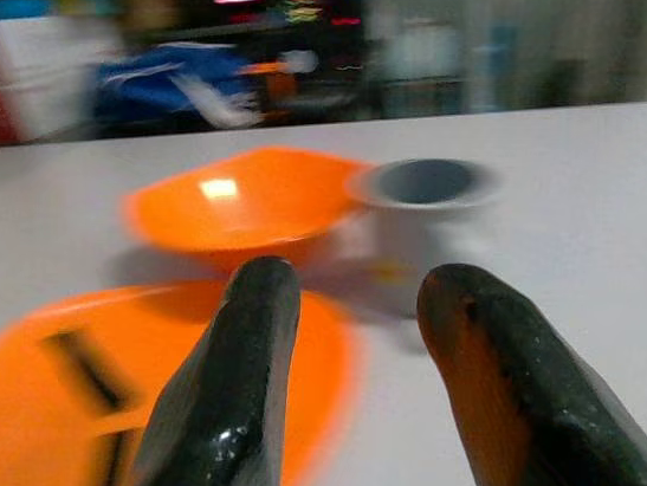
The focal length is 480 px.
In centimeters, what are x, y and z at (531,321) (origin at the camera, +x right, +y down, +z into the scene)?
(3.1, 1.2, 7.1)

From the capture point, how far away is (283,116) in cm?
81.7

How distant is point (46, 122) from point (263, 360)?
1.02 m

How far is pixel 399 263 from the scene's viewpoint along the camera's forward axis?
0.28 meters

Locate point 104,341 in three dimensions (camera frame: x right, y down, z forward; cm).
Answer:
(-13.7, 6.2, 30.0)

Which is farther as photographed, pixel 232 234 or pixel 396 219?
pixel 232 234

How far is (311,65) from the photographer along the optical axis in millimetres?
1002

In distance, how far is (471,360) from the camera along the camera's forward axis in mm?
77

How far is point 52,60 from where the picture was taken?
3.035ft

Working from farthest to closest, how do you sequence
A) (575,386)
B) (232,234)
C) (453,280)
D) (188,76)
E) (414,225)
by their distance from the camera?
(188,76) → (232,234) → (414,225) → (453,280) → (575,386)

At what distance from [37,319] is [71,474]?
0.13 meters

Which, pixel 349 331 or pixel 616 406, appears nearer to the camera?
pixel 616 406

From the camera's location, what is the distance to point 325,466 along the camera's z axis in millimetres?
204

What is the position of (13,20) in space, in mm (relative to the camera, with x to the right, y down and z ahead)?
(-553, -396, 858)

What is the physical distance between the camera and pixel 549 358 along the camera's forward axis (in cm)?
6.5

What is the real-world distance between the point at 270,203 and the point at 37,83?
0.72m

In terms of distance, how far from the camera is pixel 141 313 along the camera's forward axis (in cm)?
32.1

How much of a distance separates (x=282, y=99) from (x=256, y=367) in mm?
807

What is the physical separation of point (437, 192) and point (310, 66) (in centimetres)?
76.5

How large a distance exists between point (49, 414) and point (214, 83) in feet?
2.46

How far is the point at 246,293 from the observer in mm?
80

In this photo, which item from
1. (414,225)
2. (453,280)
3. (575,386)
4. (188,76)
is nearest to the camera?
(575,386)
